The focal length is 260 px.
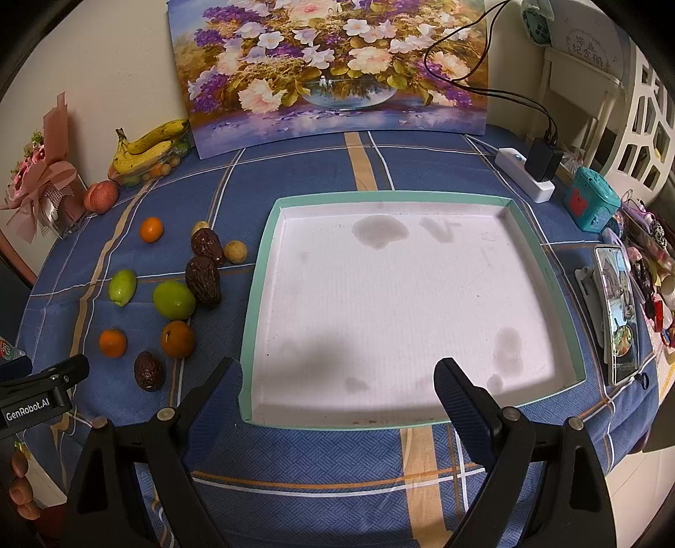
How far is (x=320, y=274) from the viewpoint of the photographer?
24.8 cm

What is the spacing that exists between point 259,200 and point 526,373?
0.364 meters

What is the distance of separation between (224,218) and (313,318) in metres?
0.192

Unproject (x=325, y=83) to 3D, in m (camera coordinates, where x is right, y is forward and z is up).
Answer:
(-0.018, 0.344, 0.358)

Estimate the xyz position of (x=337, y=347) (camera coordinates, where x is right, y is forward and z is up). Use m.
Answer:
(0.001, 0.209, -0.047)

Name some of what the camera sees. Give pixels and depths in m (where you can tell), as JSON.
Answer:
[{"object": "tray", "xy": [258, 295], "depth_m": 0.218}, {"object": "flower painting", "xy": [329, 68], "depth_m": 0.322}, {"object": "cream wall", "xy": [106, 63]}]

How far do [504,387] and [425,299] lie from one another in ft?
0.359

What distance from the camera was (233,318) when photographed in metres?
0.232

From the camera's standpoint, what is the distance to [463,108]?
0.367 m

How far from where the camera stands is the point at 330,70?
1.069 ft

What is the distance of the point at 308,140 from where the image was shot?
0.408m

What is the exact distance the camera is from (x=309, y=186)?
0.322 metres

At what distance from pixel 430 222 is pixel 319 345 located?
0.185 m

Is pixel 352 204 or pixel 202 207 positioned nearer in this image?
pixel 352 204

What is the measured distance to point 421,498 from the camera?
5.37 inches

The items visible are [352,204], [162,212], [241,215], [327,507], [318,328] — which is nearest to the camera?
[327,507]

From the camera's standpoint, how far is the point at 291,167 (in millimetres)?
354

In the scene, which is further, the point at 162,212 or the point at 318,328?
the point at 162,212
